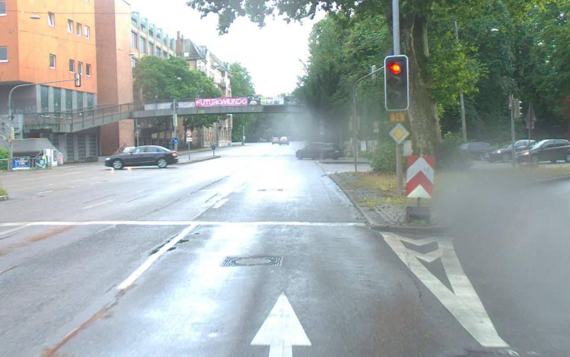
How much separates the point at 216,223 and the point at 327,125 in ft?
189

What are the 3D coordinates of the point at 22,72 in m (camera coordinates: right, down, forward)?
(-23.75, -9.09, 64.58)

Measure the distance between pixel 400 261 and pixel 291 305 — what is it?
299cm

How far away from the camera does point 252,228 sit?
13122mm

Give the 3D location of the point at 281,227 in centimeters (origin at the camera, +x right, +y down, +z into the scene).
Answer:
(-7, 85, 1330)

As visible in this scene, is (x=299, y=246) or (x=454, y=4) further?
(x=454, y=4)

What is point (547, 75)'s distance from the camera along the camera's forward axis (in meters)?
69.3

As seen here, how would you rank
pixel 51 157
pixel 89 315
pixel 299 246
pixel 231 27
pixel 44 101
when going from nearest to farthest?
1. pixel 89 315
2. pixel 299 246
3. pixel 231 27
4. pixel 51 157
5. pixel 44 101

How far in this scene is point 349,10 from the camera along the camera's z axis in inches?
1371

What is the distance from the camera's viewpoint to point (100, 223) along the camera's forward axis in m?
13.8

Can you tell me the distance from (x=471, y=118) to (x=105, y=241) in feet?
190

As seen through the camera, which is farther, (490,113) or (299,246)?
(490,113)

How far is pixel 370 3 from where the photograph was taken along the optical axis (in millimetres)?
29463

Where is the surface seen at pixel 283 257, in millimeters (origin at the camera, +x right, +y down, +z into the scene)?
(-16, 1001, 9618)

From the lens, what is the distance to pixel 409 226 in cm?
1287

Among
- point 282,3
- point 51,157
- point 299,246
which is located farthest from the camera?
point 51,157

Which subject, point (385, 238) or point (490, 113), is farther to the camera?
point (490, 113)

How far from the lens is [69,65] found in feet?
243

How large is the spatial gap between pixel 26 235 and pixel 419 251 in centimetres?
648

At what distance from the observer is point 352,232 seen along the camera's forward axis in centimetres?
1252

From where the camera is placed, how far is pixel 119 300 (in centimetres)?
710

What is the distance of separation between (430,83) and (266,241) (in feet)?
72.2

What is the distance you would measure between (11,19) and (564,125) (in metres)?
54.2
